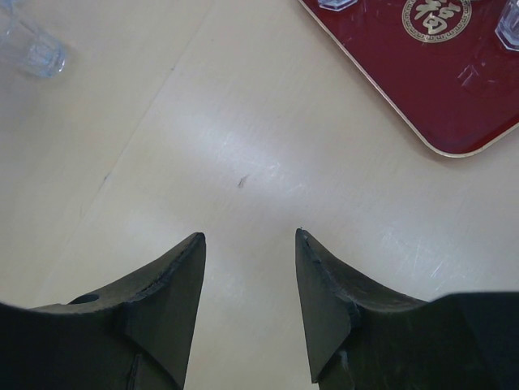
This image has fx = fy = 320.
From which side should air be blown at the gold emblem at (431, 20) to move it away from the photo's middle, right or left?
left

Suppose the arm on whichever side of the frame is closer handles the gold emblem at (431, 20). Is that the right-side arm?
yes

